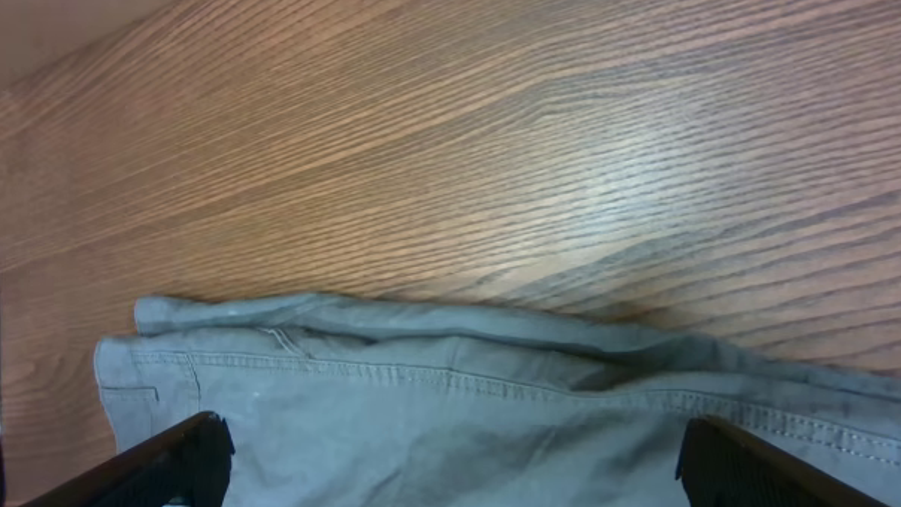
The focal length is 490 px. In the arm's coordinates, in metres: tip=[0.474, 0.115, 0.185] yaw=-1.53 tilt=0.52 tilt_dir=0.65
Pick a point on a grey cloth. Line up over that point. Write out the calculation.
Grey cloth: at (431, 418)
Where the gripper would land: (558, 324)
Gap right in the picture: about -0.072 m
Gap up in the picture: about -0.058 m
Picture right, in the arm's axes = (cos(yaw), sin(yaw)) = (cos(-1.53), sin(-1.53)) = (0.041, -0.999)
Picture up, in the arm's axes = (-sin(yaw), cos(yaw)) = (0.999, 0.041)
Move = gap right * picture right + gap up * picture up = -0.072 * (0.041, -0.999) + (-0.058) * (0.999, 0.041) = (-0.061, 0.070) m
Goal = tip + move = (0.474, 0.115) + (-0.061, 0.070) = (0.413, 0.185) m
Distance to move = sqrt((-0.061)^2 + 0.070^2) = 0.093 m
Already lined up (within 0.02 m)? 0.093 >= 0.02, so no
